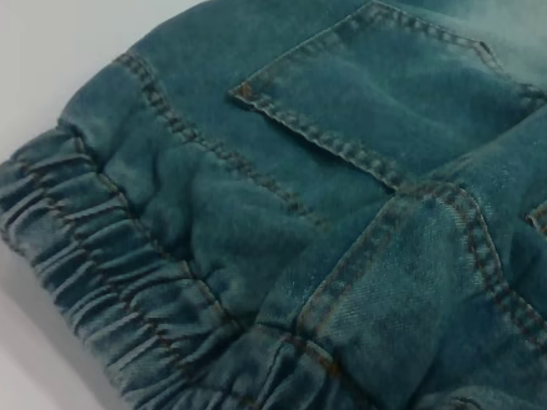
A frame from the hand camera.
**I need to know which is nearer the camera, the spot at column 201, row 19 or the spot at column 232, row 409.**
The spot at column 232, row 409, I think.

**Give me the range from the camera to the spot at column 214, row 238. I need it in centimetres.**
Close to 27 centimetres.

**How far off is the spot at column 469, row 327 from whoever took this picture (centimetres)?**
Approximately 25 centimetres.

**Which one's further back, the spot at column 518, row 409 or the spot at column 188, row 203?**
The spot at column 188, row 203 lies farther out.

